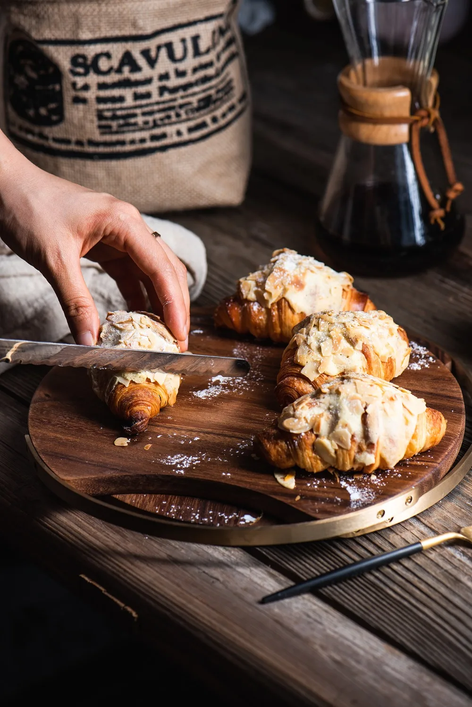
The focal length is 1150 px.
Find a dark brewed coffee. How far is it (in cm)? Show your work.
Pixel: (386, 232)
Endpoints: (316, 231), (462, 234)
Size in the image = sqrt((462 - 316)**2 + (234 - 231)**2) = 146 px
Real size ~ 13.3 cm
Distance from the camera = focal length * real size / size in the image = 1150 * 13.3 / 146 = 104.8 cm
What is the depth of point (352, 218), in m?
1.044
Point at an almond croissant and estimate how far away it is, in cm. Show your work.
Pixel: (352, 427)
Endpoints: (258, 438), (443, 417)
Size in the image = sqrt((443 - 258)**2 + (438 - 417)**2) = 186 px
Real size ~ 13.0 cm
Distance from the camera = focal length * real size / size in the image = 1150 * 13.0 / 186 = 80.4 cm
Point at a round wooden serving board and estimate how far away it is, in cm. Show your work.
Pixel: (223, 445)
Endpoints: (32, 441), (456, 449)
Size in the image = sqrt((456 - 32)**2 + (449 - 441)**2) = 424 px
Real size ~ 31.0 cm
Distance from the camera = focal length * real size / size in the image = 1150 * 31.0 / 424 = 84.1 cm
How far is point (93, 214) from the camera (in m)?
0.897
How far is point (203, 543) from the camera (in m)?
0.800
